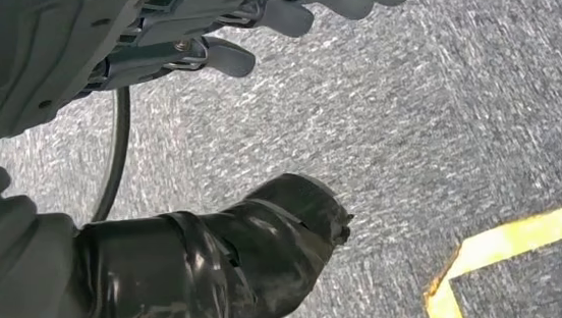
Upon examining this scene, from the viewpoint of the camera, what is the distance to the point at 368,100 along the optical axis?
406 mm

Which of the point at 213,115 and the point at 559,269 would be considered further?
the point at 213,115

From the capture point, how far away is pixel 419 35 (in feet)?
1.265

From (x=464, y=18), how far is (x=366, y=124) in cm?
12.1

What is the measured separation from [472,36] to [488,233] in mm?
161

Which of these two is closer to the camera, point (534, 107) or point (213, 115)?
point (534, 107)

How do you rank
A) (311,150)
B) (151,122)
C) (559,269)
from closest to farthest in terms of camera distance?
(559,269) → (311,150) → (151,122)

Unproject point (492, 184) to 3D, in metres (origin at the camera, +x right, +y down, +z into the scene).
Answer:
(0.161, 0.020, 0.323)

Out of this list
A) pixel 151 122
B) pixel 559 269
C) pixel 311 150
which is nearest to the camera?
pixel 559 269

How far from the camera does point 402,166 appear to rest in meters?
0.372

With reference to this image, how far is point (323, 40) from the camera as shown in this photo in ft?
1.486

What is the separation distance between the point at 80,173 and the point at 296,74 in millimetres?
407

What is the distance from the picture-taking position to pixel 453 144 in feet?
1.142

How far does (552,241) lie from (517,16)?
17.4 cm

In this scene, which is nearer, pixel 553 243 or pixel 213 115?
pixel 553 243

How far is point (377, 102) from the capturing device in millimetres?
399

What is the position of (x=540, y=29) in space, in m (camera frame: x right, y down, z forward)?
(0.196, -0.098, 0.323)

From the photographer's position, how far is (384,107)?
15.53 inches

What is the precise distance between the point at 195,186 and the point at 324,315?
227mm

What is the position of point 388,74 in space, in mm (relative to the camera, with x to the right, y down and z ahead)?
(98, -76, 398)

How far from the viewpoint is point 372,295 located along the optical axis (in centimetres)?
36.6

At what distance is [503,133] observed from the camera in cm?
32.6

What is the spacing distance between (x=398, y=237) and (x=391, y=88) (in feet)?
0.439
